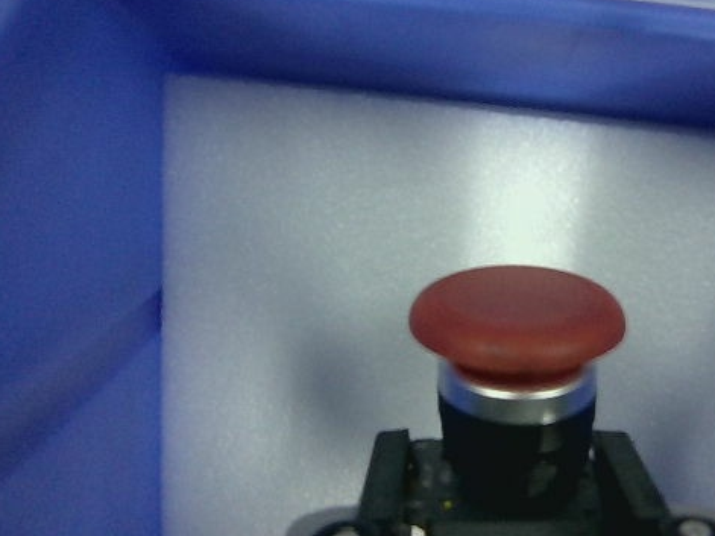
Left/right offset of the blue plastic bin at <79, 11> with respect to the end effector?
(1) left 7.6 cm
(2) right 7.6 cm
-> (1)
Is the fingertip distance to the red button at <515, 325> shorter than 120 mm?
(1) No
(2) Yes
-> (2)
